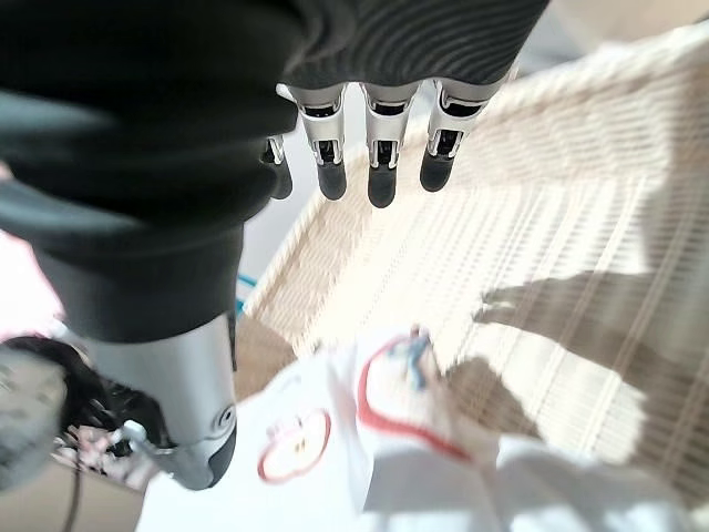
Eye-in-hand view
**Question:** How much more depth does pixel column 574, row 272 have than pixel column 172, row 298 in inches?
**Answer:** 6.3 in.

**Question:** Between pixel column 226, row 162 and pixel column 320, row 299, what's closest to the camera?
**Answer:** Pixel column 226, row 162.

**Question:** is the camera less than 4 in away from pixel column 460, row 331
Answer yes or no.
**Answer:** No.

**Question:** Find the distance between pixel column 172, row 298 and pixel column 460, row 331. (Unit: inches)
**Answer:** 9.1 in.

